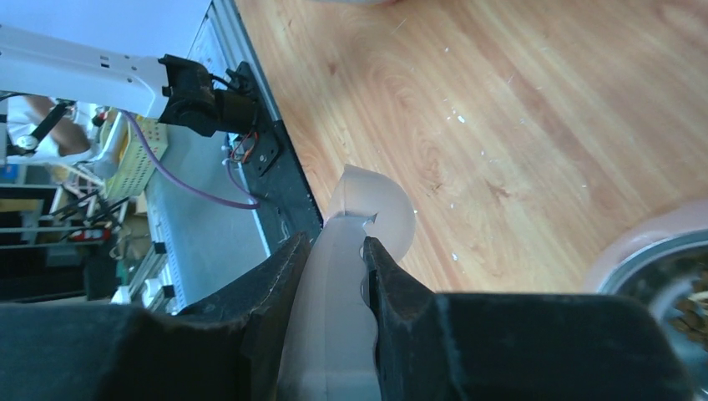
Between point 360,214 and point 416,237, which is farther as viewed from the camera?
point 416,237

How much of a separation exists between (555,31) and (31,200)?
5343 mm

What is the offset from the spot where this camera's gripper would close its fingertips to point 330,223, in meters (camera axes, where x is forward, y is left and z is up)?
(0.002, 0.003, 0.007)

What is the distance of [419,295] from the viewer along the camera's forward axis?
0.083m

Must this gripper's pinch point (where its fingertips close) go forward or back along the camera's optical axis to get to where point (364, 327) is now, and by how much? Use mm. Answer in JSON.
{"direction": "back", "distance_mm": 54}

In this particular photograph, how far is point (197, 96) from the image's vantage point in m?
0.462

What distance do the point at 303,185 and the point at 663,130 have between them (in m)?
0.372

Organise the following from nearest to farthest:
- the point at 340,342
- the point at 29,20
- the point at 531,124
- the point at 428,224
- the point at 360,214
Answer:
the point at 340,342 < the point at 360,214 < the point at 531,124 < the point at 428,224 < the point at 29,20

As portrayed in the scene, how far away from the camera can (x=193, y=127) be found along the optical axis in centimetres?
49.3

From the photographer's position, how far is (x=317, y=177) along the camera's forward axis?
0.468 meters

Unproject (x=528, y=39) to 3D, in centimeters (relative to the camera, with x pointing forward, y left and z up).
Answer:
(28.7, -14.3, 12.8)

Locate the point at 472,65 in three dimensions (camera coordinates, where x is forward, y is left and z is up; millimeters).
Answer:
(320, -110, 119)

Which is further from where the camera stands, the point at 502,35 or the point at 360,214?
the point at 502,35

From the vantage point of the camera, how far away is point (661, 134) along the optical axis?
228mm

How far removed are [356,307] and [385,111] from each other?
1.037 feet

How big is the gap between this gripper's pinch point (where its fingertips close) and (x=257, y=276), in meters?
0.055

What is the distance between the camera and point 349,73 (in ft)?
1.413

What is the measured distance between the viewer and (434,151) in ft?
1.135

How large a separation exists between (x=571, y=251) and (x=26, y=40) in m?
0.539

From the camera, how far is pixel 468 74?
1.058 feet

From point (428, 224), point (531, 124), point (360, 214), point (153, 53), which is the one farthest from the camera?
point (153, 53)

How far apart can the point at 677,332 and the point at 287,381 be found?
249 millimetres

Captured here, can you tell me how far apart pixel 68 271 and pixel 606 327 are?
5.134 metres

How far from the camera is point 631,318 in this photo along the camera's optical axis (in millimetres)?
34

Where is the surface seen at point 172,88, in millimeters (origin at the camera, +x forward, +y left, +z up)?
(443, 221, 136)

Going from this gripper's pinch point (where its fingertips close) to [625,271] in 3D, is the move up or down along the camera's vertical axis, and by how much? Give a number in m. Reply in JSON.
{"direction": "down", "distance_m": 0.023}

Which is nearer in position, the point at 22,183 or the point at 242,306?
the point at 242,306
